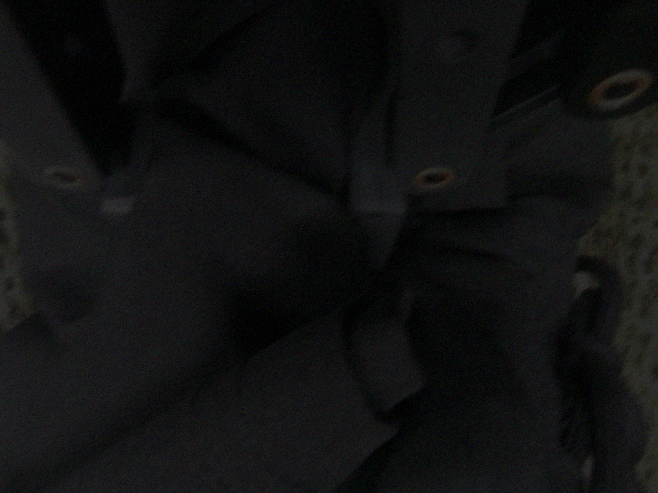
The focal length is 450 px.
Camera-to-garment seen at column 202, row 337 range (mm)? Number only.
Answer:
73
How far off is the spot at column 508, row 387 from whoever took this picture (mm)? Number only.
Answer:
77
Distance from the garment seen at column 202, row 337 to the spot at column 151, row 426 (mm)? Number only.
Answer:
15
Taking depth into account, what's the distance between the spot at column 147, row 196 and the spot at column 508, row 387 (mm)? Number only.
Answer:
71
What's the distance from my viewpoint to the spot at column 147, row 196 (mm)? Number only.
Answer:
78
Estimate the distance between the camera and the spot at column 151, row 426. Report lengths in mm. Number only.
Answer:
66
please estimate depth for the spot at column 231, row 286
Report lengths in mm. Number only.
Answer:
78
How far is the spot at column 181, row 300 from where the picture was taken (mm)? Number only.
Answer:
75
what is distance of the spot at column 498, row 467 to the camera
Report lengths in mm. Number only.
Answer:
69
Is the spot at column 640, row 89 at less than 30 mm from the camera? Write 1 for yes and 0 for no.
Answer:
0
